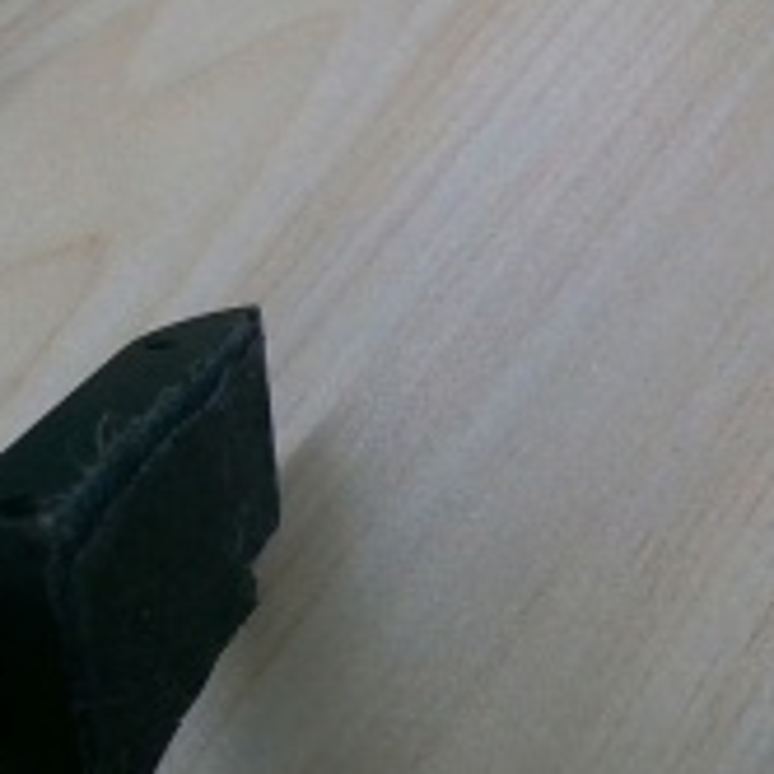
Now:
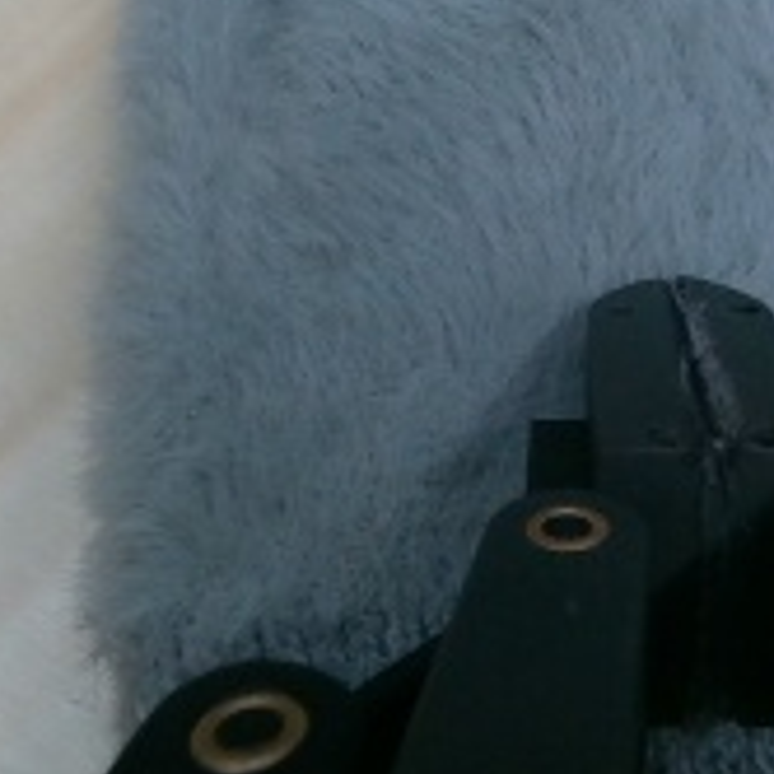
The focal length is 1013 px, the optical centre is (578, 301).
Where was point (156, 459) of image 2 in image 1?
out of view
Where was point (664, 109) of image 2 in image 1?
out of view
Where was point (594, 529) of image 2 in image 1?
on the gripper
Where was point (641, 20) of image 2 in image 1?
out of view
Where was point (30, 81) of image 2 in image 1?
out of view
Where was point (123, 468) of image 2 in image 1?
out of view
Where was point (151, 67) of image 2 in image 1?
out of view
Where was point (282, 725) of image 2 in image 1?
on the gripper
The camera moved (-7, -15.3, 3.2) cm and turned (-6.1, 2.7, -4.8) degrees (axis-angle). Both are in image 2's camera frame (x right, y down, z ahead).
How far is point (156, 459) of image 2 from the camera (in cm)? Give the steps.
Same point in image 1: out of view, so can't triangulate
Depth by eye ≈ 9.9 cm
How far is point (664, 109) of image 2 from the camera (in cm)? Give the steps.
Same point in image 1: out of view, so can't triangulate
Depth by eye ≈ 13.1 cm
